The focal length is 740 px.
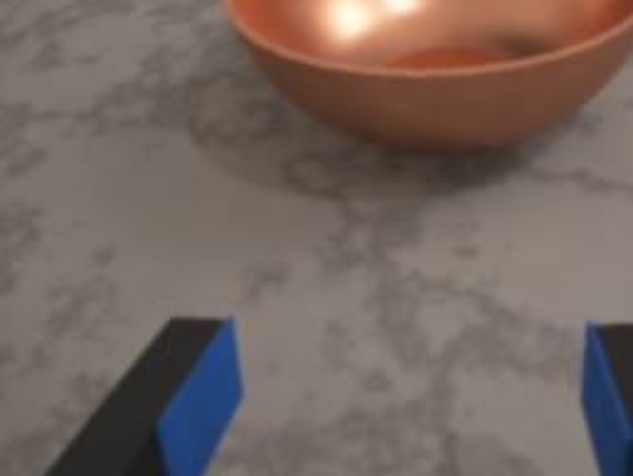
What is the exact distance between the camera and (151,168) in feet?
0.882

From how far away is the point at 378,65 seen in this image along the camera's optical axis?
0.940ft

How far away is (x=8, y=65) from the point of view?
351 mm

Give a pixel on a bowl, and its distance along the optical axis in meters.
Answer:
(444, 13), 0.297 meters

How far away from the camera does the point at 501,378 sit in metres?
0.182

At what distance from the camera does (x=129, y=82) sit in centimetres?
31.7

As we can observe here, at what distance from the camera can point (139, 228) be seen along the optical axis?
0.247m

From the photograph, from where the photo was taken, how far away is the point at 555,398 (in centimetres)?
17.5

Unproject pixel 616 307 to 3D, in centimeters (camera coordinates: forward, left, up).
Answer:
(19.1, -8.2, -2.0)

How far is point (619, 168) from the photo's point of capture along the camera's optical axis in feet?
0.751
